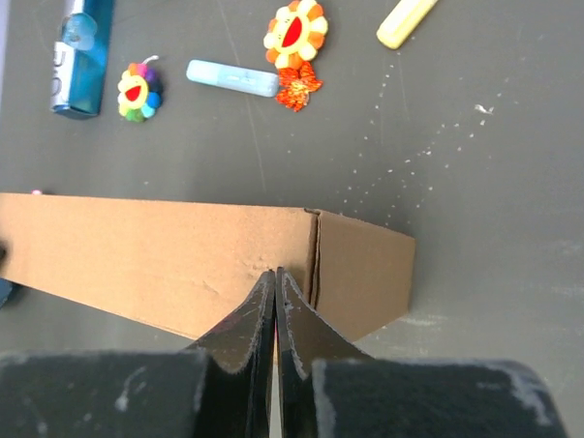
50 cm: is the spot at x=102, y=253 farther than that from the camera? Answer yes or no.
no
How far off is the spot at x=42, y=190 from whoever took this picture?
around 58 cm
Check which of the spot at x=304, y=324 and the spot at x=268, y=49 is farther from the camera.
the spot at x=268, y=49
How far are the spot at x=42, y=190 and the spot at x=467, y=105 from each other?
around 60 cm
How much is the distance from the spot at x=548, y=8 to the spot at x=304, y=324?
around 31 cm
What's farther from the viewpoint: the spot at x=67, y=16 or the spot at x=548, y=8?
the spot at x=67, y=16
